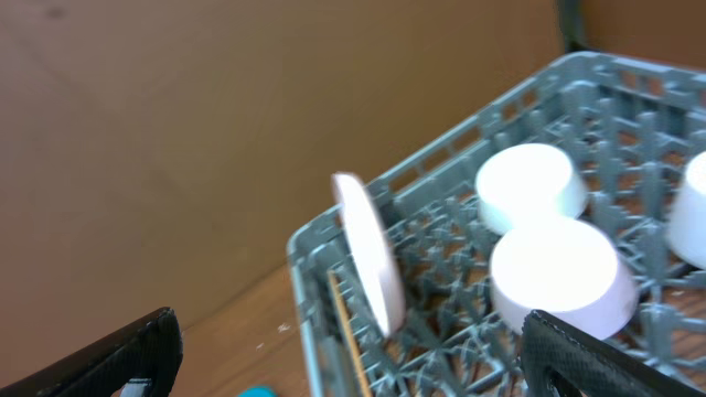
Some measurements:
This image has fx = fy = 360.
**aim check on the white bowl at <364, 231>, tolerance 4 cm**
Nope

**how much to move the arm left or right and up or down so it lines up with the thin wooden stick at <354, 349>**
Right by 0.4 cm; down by 27.7 cm

**How far is the white bowl at <364, 231> beyond where the jaws currently end, along the gripper axis?**
~20.4 cm

**From the jaws, how far left or right is the small white cup at <531, 186>?**
Right by 18.9 cm

